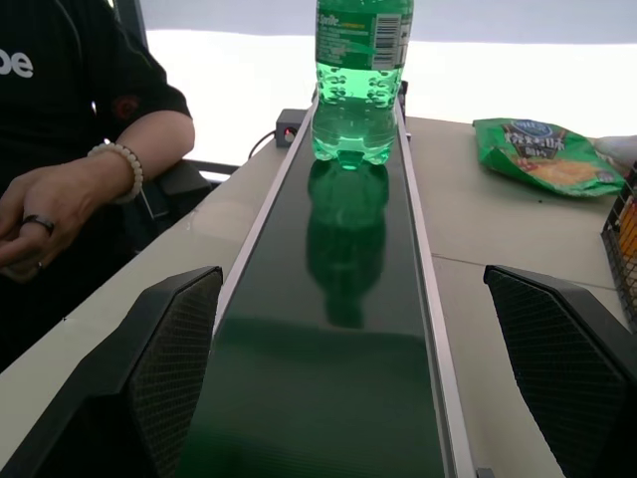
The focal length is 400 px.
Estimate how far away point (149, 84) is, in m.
0.611
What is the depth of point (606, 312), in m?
0.070
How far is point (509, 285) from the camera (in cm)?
9.1
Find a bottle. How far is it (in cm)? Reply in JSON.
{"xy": [361, 34], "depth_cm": 24.2}
